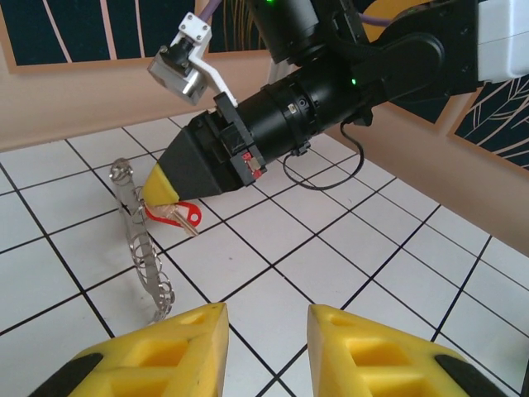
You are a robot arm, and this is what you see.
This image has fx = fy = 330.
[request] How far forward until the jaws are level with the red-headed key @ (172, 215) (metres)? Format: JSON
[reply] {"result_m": 0.169}
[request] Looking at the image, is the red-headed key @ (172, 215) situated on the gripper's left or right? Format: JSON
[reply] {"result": "left"}
